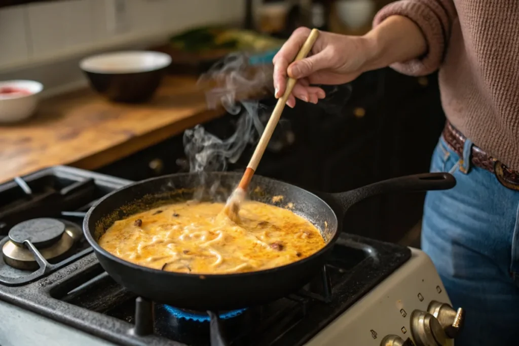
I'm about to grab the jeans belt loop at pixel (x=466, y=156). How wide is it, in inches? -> 0.4 in
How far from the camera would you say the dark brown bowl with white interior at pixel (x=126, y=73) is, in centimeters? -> 164.6 cm
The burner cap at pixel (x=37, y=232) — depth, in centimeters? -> 111.8 cm
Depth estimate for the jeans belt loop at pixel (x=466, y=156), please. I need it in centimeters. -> 125.8 cm
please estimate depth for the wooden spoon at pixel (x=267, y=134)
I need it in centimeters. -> 111.9 cm
